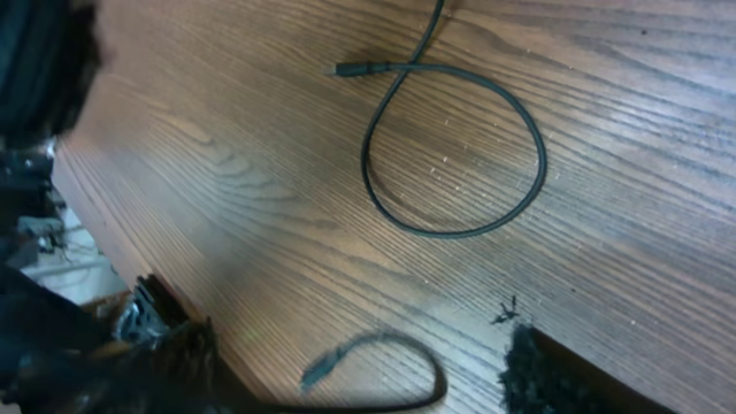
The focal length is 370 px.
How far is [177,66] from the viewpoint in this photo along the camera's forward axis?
41.4 cm

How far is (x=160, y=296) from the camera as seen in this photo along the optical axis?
44.4 centimetres

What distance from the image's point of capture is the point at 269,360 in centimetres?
34.4

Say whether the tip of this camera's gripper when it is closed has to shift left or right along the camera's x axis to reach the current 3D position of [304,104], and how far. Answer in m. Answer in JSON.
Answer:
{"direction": "left", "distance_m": 0.049}

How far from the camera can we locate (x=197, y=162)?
0.399 meters

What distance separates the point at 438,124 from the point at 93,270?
10.852 ft

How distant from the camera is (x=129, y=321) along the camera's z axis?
463mm

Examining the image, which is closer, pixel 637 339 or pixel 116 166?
pixel 637 339

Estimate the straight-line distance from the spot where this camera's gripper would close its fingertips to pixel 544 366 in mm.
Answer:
42

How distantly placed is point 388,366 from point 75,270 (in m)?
3.316

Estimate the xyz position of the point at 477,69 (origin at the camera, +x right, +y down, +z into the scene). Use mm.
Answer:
(67, -80, 218)

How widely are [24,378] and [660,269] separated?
1.325ft

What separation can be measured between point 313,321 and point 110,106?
1.478 feet

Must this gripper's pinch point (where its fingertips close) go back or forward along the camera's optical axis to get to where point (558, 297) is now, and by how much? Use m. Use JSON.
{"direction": "forward", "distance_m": 0.104}

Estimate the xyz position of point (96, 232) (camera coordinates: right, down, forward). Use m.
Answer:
(-0.424, 0.044, 0.583)

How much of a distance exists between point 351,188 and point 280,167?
0.080 m

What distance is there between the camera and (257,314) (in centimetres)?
35.2

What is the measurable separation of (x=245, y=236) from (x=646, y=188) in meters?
0.309

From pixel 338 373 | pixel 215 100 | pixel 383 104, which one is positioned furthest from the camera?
pixel 215 100

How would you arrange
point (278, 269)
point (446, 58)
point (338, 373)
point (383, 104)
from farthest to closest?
point (278, 269)
point (338, 373)
point (383, 104)
point (446, 58)

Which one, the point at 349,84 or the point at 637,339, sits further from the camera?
the point at 349,84

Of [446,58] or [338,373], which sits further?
[338,373]

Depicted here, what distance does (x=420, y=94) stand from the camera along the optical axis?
24.1cm

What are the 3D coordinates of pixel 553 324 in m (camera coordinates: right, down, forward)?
(0.103, 0.065, 0.201)

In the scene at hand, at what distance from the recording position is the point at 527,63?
0.663ft

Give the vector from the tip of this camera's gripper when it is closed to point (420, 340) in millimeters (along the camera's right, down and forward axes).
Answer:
(38, 56, 155)

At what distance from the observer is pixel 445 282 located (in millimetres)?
237
